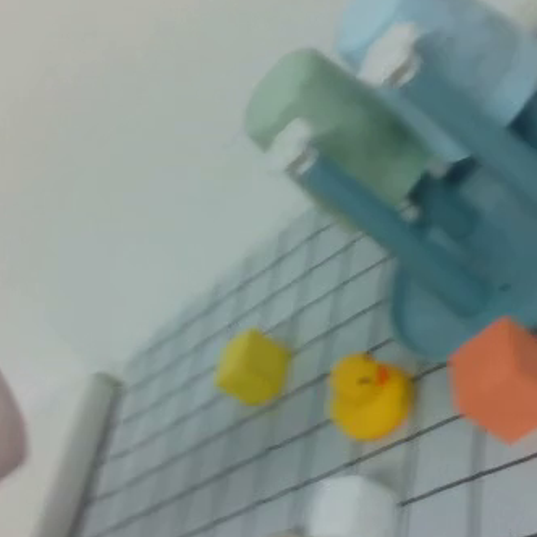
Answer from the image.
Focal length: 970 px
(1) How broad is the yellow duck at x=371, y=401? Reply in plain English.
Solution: 39 millimeters or so.
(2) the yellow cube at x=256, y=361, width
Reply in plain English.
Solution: About 41 millimeters, judging by the image.
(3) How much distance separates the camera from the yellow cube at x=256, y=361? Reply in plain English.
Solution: About 594 millimeters from the camera.
